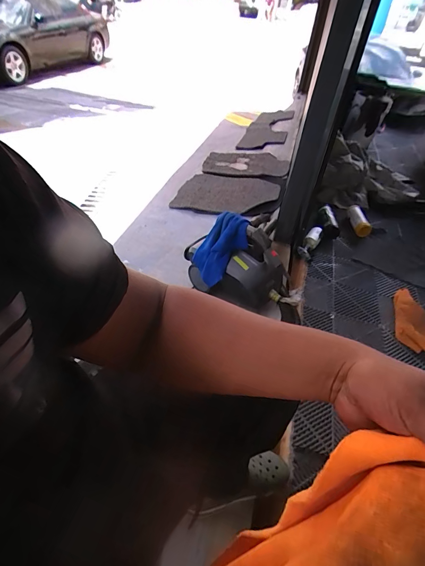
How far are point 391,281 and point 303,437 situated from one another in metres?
0.93

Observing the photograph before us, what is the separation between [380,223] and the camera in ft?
6.46

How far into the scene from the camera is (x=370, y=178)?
2.07 metres

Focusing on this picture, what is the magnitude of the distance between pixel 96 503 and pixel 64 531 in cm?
3.8

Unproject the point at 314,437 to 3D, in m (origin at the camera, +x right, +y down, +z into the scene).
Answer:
(0.311, 0.471, 1.004)

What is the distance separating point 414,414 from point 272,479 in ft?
2.54

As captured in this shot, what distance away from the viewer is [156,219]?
1866 millimetres

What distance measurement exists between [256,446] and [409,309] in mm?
1105

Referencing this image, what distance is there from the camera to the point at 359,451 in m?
0.26

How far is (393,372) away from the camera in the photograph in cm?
26.4

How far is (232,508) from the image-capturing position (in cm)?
86.4

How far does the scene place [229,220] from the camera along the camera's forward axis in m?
1.26

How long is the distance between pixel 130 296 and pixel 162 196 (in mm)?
1820

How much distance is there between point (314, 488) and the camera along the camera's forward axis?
289 millimetres

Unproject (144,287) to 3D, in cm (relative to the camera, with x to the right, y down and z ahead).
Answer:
(-7.5, 0.5, 36.1)

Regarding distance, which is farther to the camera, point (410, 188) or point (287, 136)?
point (287, 136)

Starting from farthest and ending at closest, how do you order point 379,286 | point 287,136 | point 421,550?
point 287,136, point 379,286, point 421,550

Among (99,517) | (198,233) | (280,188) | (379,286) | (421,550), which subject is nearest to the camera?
(421,550)

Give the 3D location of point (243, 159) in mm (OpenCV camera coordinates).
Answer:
(226, -903, 2402)

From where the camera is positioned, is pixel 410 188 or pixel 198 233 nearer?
pixel 198 233

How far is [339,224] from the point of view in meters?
1.78

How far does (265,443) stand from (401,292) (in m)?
1.20
